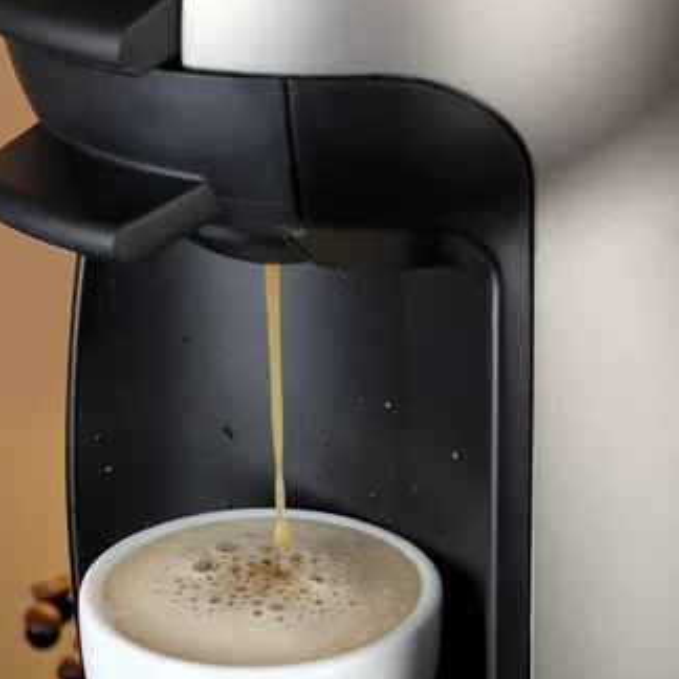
longest side of the coffee foam ... 67 mm
the cup rim range from camera ... 692 mm
line length the cup rim at (258, 671) to the stream of coffee at (277, 405) ... 64 mm
the cup rim real-world length ... 76 mm
